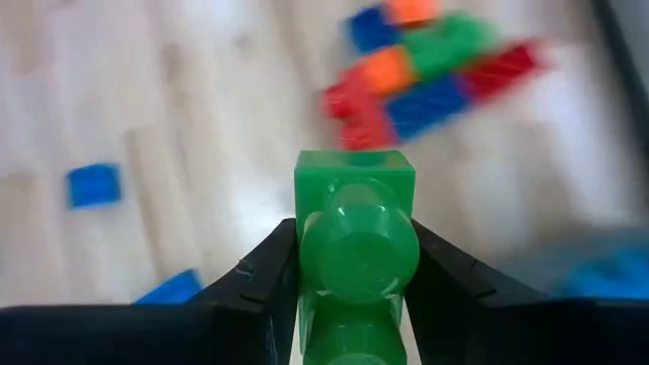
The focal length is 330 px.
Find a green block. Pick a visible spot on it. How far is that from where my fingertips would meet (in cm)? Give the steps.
Where the fingertips would meet: at (355, 236), depth: about 10.9 cm
Green block: at (355, 243), depth: about 7.0 cm
Ahead = object depth - fingertip depth = 7.0 - 10.9 = -3.9 cm
Right of the fingertips: about -0.4 cm
Down from the fingertips: about -0.5 cm
Distance = sqrt(ahead^2 + right^2 + down^2) = sqrt((-3.9)^2 + (-0.4)^2 + (-0.5)^2) = 4.0 cm
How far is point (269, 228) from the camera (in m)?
0.273
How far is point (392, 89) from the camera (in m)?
0.254
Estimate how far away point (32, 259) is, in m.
0.282
